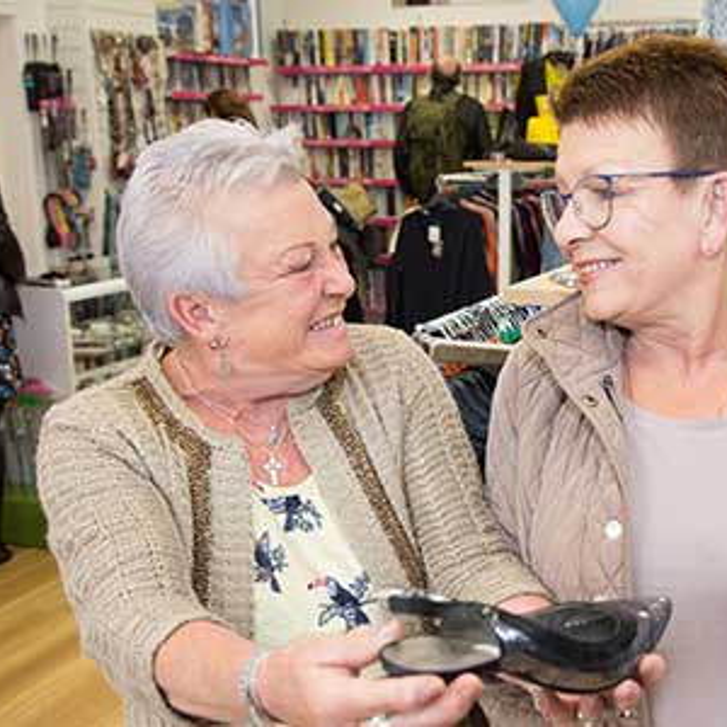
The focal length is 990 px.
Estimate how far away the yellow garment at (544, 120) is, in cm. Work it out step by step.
Edges: (543, 94), (540, 145)
True size ≈ 24.9 cm
Size in pixels = √((543 - 540)² + (145 - 94)²) = 51 px
Depth = focal length × true size / size in pixels = 990 × 24.9 / 51 = 483.4 cm
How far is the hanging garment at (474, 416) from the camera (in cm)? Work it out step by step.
Edges: (495, 368), (480, 470)
True size ≈ 18.4 cm
Size in pixels = √((495 - 480)² + (470 - 368)²) = 103 px
Depth = focal length × true size / size in pixels = 990 × 18.4 / 103 = 176.9 cm
